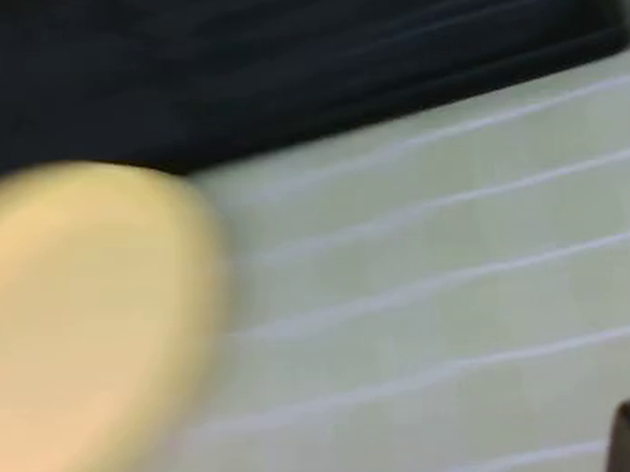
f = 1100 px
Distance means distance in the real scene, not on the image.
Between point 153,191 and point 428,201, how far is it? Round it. 12 centimetres
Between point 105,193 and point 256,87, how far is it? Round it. 8 centimetres
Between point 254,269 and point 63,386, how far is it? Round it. 9 centimetres
